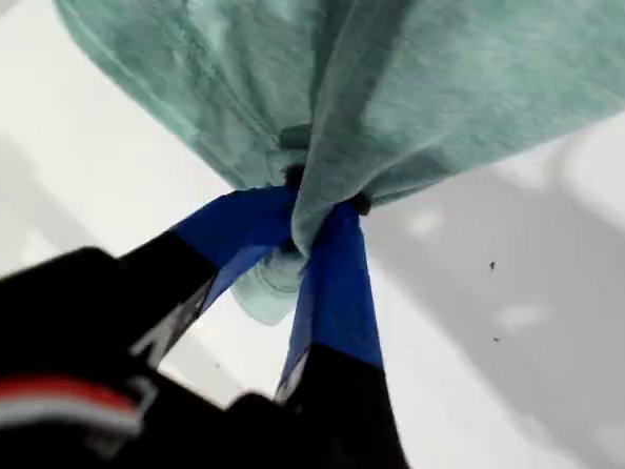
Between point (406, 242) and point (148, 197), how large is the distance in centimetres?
10.1

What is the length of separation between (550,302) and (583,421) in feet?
0.158

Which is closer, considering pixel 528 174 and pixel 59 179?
pixel 528 174

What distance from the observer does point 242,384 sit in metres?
0.248

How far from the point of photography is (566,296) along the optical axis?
0.140 meters

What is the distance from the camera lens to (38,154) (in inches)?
8.27

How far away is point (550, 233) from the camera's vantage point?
0.432 feet

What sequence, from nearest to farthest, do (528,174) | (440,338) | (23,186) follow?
(528,174)
(440,338)
(23,186)

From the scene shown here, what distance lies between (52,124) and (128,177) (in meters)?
0.035

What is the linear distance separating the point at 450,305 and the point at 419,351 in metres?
0.027

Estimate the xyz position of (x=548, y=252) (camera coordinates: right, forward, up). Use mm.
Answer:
(62, 135, -5)

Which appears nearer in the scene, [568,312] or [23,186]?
[568,312]

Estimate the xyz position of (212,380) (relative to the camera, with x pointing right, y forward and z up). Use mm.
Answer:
(-50, 259, -73)

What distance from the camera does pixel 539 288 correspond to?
0.143m

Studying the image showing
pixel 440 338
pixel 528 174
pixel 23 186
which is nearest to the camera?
pixel 528 174

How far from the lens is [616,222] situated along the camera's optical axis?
12.3 centimetres

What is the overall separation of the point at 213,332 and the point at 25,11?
14.1cm

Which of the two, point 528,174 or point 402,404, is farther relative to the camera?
point 402,404

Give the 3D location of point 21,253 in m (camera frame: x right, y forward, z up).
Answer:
(-0.148, 0.267, -0.010)

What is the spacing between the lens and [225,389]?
25.8 cm

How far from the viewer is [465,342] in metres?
0.167

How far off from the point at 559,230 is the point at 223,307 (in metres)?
0.138

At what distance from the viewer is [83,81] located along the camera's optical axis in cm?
17.5
